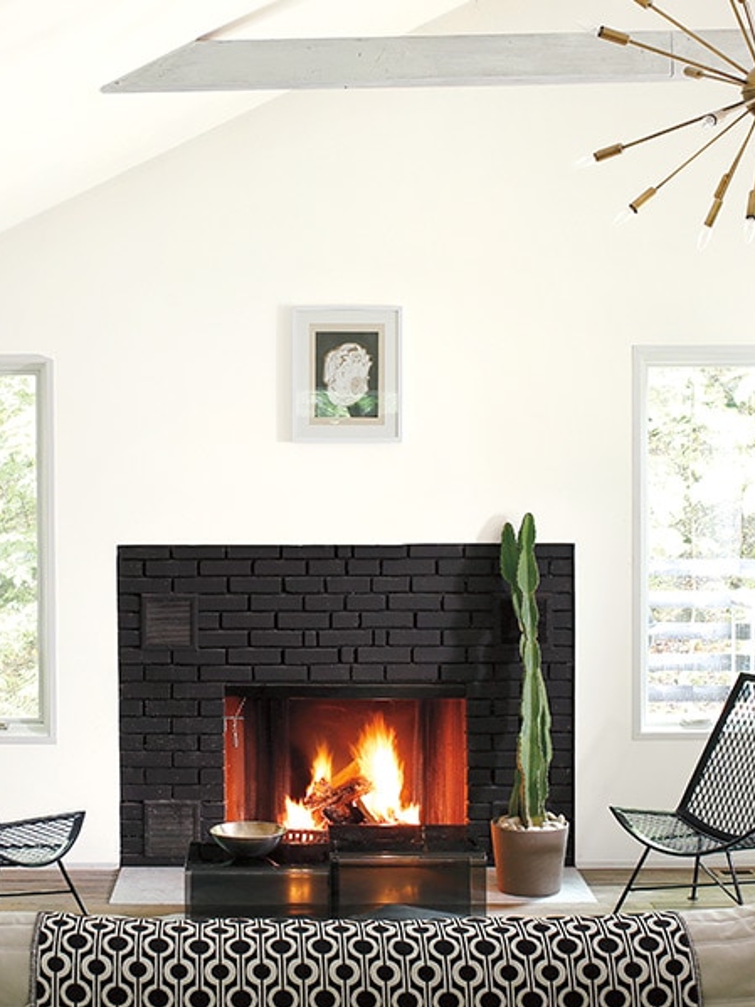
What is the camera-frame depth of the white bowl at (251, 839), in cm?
457.4
